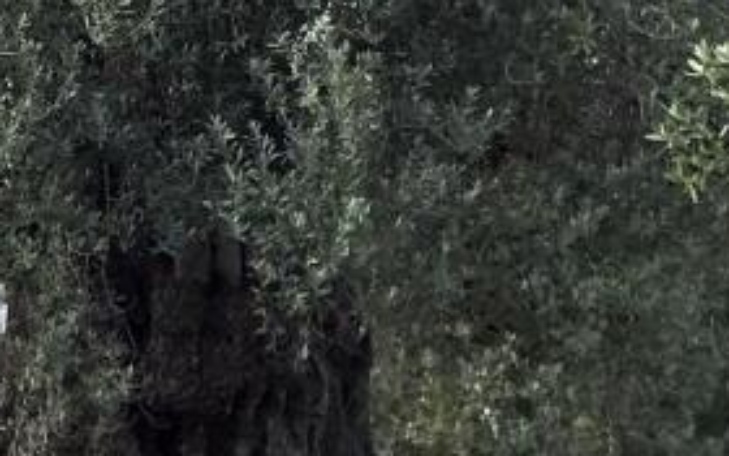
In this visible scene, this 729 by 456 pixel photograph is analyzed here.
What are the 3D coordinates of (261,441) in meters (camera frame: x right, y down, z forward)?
(-0.86, 1.80, 14.25)

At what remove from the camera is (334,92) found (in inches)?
440

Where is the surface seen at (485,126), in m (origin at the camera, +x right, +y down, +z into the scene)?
(0.89, -0.75, 12.68)

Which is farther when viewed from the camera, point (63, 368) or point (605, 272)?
point (605, 272)

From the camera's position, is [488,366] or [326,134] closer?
[326,134]

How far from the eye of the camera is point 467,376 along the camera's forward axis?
15992mm

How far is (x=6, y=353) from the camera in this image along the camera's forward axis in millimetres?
12205

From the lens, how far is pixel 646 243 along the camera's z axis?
14.4 meters

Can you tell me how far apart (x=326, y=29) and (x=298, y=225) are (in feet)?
4.56

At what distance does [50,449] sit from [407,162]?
11.2ft

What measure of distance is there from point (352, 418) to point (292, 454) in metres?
1.60

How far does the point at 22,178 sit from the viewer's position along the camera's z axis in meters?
11.2

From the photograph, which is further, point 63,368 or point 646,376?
point 646,376

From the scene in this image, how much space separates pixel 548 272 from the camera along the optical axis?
44.7 feet

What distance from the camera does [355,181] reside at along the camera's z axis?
1128 cm

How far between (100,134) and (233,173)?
1114 millimetres

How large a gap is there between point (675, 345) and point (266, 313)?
5.07 metres

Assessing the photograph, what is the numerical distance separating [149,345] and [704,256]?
493cm

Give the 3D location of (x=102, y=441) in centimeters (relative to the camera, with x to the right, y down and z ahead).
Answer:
(-210, 172, 1349)

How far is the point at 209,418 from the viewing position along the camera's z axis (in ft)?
45.8

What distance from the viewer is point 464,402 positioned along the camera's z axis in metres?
16.8
